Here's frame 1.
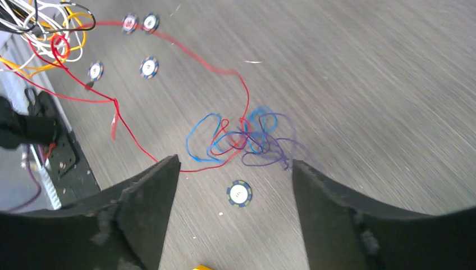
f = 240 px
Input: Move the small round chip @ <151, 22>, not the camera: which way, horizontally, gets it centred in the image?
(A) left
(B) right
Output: (B) right
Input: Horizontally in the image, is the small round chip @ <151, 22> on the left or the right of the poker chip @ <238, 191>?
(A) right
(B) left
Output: (B) left
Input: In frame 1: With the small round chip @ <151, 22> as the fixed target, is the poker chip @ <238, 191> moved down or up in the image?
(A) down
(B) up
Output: (B) up
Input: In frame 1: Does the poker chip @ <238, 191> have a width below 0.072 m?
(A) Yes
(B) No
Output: (A) Yes
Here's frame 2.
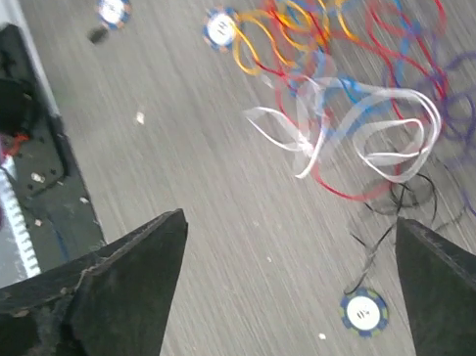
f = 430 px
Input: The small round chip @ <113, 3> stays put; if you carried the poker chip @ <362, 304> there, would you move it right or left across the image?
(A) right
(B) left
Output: (B) left
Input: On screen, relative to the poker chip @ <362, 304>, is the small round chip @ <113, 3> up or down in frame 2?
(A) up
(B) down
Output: (A) up
